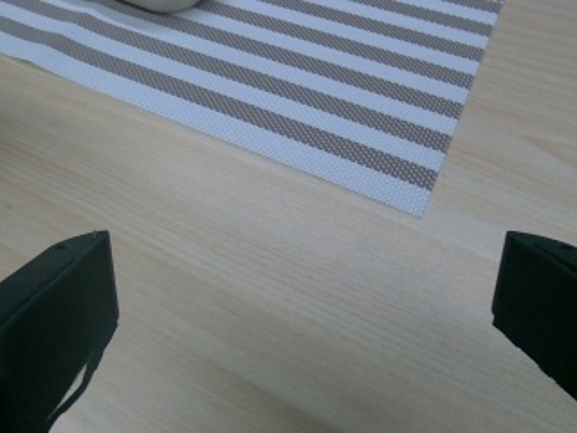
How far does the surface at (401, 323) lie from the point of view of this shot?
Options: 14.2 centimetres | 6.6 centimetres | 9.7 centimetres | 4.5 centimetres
14.2 centimetres
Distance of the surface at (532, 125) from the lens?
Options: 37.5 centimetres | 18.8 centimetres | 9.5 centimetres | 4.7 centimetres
18.8 centimetres
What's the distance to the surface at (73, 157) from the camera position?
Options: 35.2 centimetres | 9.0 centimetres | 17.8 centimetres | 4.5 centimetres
17.8 centimetres
